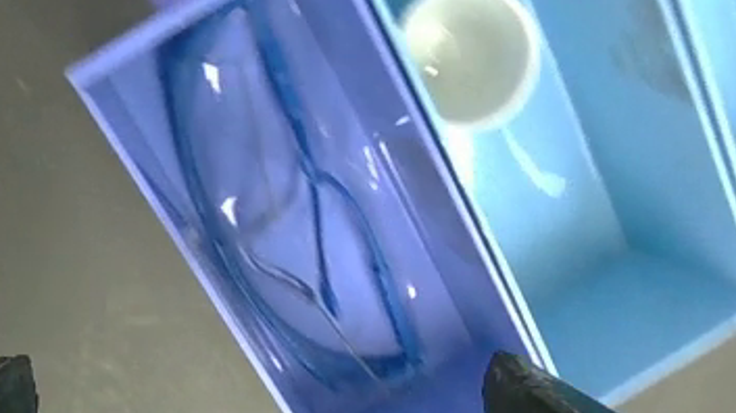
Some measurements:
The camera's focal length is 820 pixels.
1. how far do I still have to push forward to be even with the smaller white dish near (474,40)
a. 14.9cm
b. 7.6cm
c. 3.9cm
a
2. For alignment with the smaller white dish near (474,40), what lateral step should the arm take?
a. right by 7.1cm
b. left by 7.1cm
a
